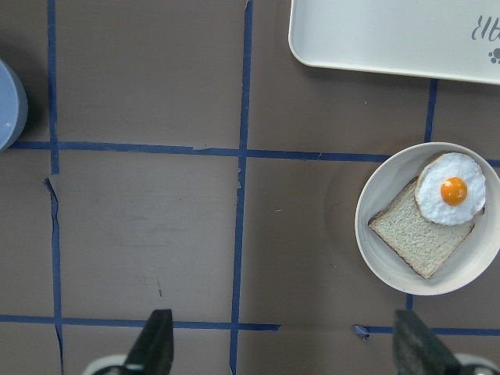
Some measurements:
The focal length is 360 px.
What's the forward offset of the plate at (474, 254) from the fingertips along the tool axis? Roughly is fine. Around 0.32 metres to go.
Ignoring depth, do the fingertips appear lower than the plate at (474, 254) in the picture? Yes.
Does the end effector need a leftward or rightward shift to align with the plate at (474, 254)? Should be right.
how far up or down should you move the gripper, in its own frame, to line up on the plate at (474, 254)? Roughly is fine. It's 0.07 metres down.
